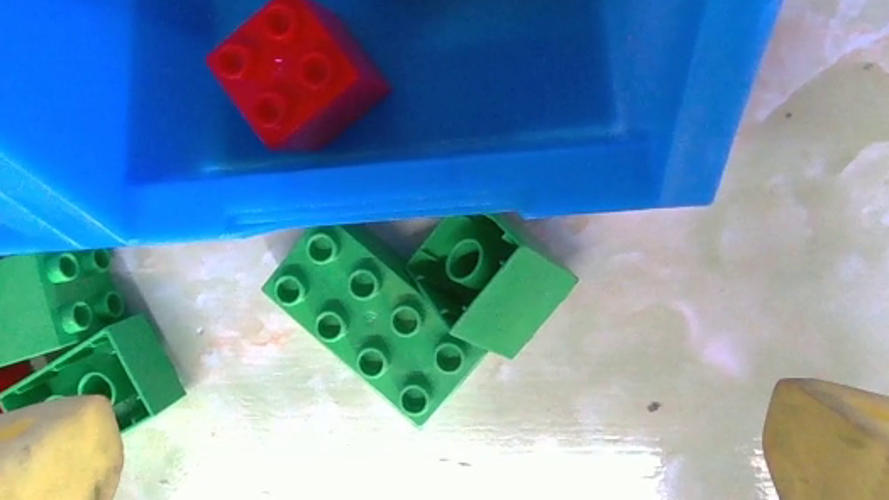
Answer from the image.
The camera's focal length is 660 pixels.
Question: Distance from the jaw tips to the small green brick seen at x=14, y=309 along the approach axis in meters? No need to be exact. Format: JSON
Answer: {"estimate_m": 0.09}

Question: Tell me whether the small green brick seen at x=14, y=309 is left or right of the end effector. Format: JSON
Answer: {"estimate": "left"}

